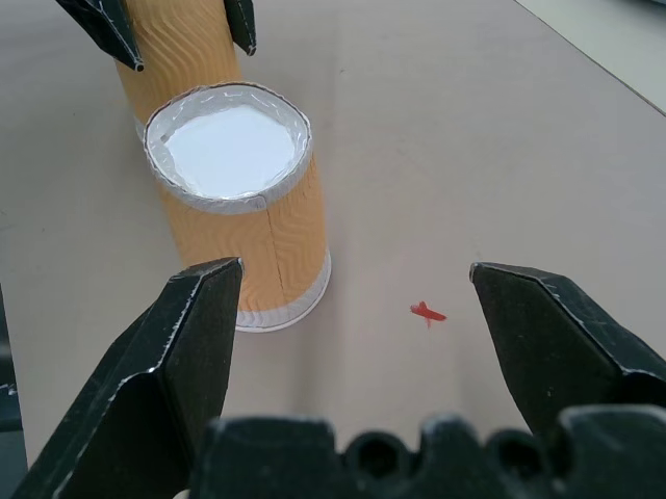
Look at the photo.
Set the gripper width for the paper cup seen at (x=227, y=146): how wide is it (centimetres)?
Close to 6 cm.
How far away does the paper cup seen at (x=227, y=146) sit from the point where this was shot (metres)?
The camera is 0.14 m from the paper cup seen at (x=227, y=146).
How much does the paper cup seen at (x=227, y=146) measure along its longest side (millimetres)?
Roughly 104 mm at its longest.
